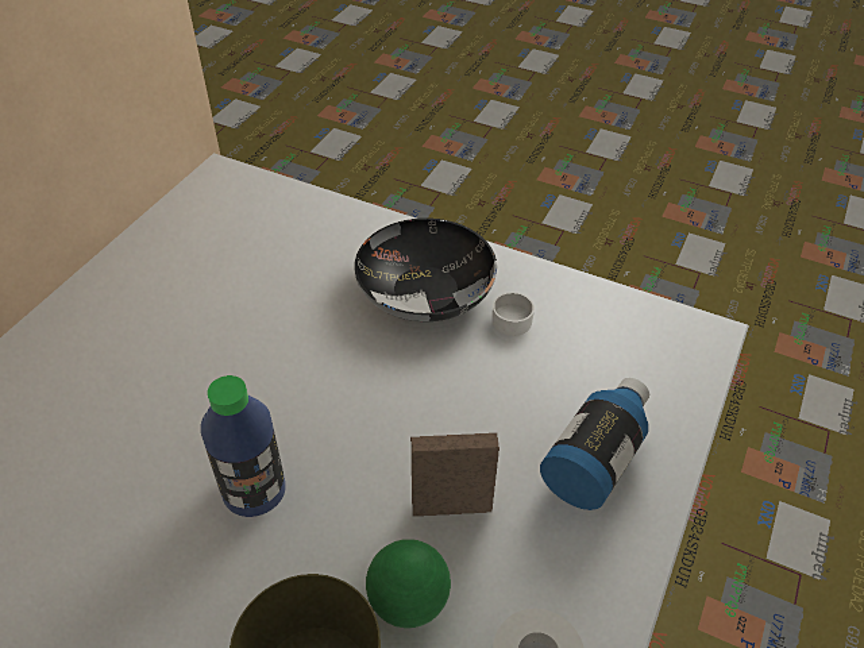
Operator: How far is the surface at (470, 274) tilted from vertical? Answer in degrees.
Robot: ~60 deg
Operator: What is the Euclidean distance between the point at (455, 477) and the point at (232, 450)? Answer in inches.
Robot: ~7.2 inches
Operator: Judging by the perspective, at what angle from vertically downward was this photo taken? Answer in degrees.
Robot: ~43 deg
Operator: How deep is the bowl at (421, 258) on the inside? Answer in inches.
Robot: ~1.5 inches
